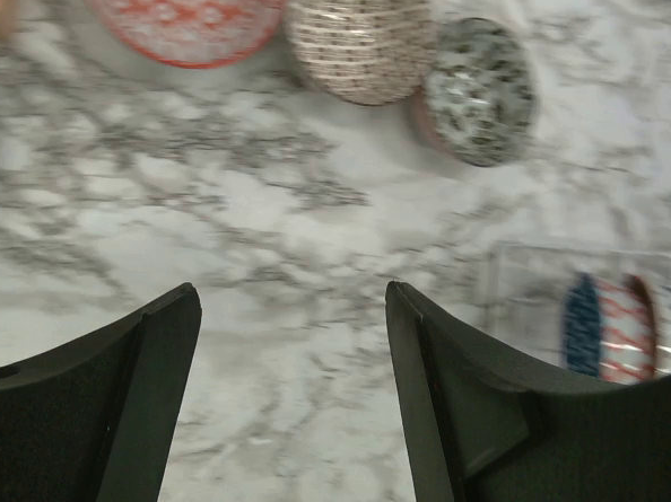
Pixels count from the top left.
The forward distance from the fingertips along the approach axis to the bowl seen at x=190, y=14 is 22.7 cm.
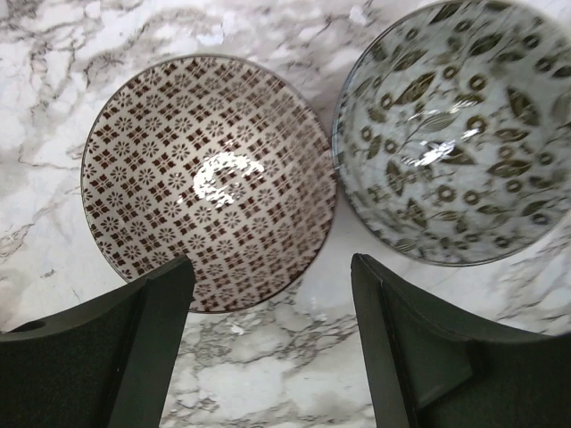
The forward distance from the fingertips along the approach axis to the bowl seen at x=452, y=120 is 8.6 cm.
